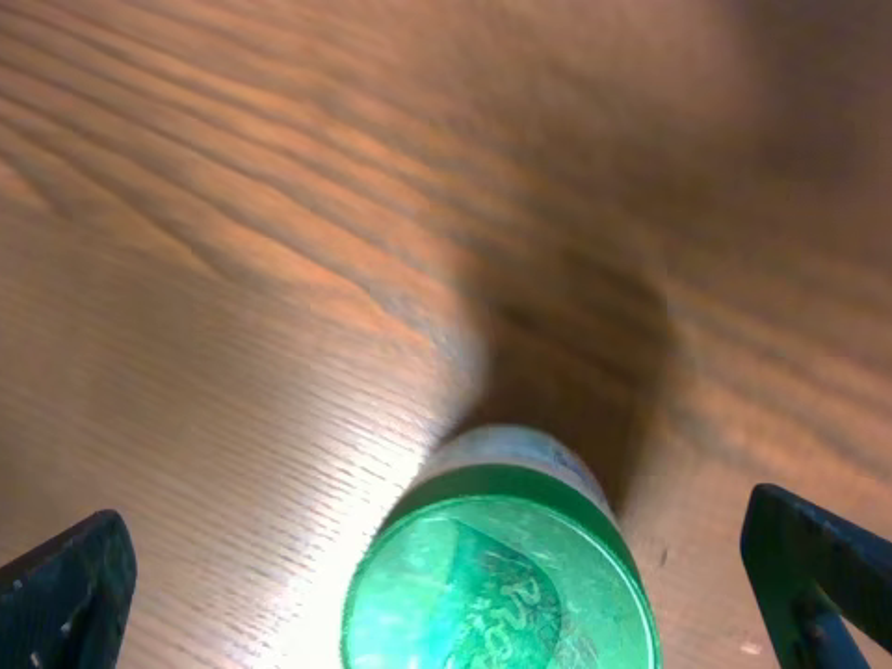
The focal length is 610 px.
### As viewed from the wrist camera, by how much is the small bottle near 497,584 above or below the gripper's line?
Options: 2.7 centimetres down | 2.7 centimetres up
2.7 centimetres down

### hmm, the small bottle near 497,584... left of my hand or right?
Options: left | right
right

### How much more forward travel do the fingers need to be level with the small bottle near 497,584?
1.9 centimetres.

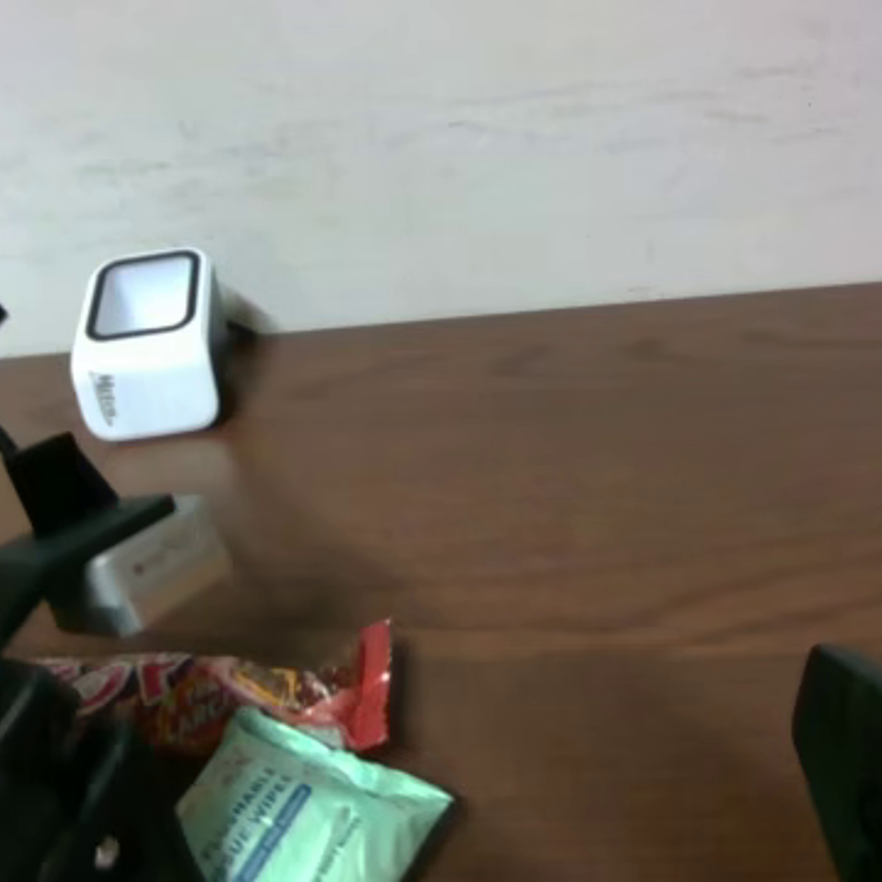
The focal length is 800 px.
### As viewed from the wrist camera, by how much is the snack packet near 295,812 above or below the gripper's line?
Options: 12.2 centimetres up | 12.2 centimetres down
12.2 centimetres down

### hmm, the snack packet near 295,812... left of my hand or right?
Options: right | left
left

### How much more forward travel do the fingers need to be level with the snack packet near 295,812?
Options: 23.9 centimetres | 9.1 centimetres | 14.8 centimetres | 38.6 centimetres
9.1 centimetres

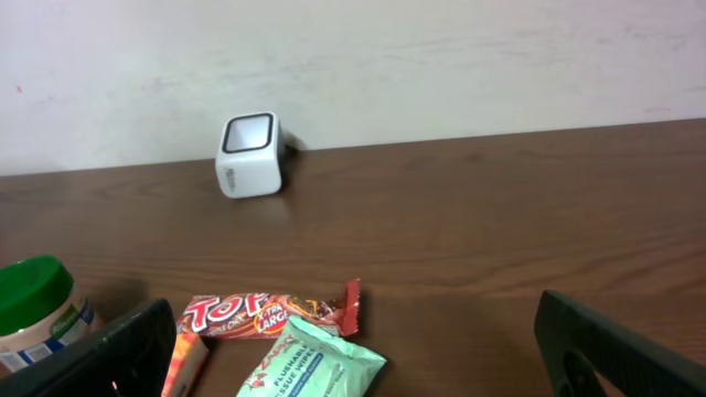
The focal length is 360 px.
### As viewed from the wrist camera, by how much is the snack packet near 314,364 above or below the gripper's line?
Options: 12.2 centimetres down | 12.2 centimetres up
12.2 centimetres down

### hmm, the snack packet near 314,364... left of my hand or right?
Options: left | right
left

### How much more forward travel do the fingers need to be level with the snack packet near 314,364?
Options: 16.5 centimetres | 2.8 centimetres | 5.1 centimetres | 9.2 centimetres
9.2 centimetres

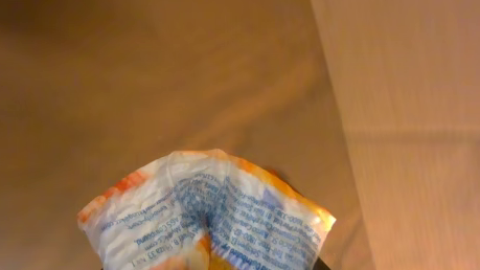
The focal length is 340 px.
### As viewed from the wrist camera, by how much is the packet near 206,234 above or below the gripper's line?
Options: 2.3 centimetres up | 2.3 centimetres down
2.3 centimetres up

